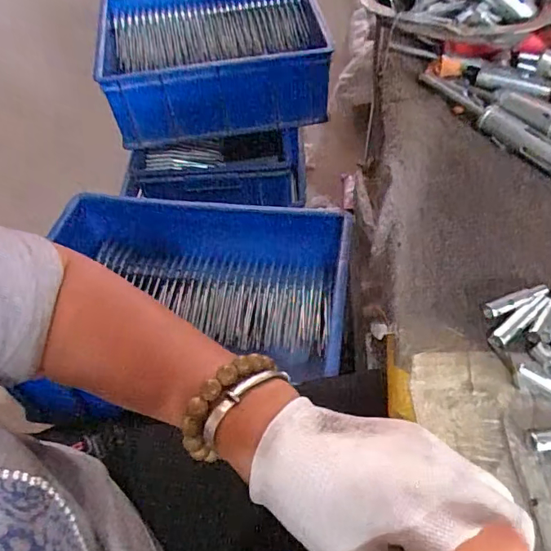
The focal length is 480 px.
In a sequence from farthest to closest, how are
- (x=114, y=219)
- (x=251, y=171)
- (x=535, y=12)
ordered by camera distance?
(x=251, y=171)
(x=114, y=219)
(x=535, y=12)

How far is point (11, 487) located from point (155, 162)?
0.753 meters

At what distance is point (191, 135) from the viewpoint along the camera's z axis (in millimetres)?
920

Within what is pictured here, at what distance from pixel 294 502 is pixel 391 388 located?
112 millimetres

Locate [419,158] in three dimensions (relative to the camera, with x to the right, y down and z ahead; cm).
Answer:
(12.9, -10.3, 43.4)

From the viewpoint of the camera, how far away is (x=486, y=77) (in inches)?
19.19

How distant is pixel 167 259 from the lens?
71.8 cm

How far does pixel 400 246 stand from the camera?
1.229ft

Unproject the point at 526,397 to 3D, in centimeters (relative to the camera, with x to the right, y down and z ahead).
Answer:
(16.2, 7.9, 30.3)

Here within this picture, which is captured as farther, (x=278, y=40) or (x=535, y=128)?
(x=278, y=40)

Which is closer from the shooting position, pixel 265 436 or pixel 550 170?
pixel 265 436

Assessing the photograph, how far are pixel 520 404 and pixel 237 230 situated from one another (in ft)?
1.528

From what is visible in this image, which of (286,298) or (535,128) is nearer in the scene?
(535,128)

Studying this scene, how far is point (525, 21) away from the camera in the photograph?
47.0 cm

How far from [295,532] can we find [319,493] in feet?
0.094

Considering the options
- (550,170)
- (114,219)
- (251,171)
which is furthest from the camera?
(251,171)

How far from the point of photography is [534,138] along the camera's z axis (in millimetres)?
435

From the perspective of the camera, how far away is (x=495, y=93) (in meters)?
0.472

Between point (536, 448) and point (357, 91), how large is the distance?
4.079ft

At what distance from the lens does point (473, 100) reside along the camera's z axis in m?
0.487

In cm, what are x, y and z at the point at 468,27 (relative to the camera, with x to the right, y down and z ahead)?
(18.8, -24.0, 48.1)

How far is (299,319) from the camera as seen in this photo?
0.714 metres
